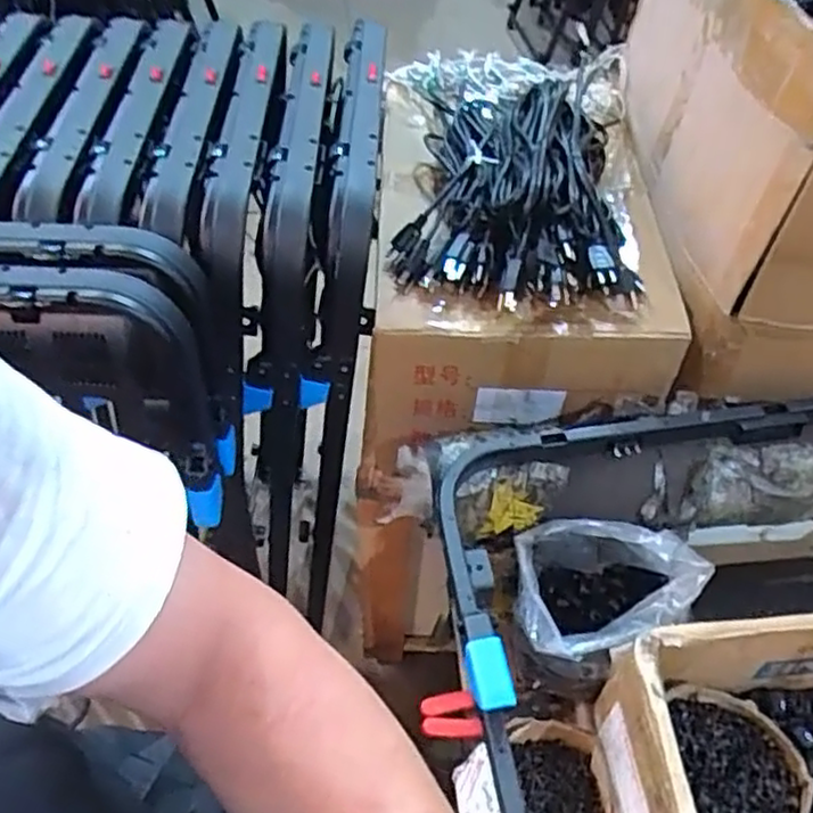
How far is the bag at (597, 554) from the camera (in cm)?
79.7
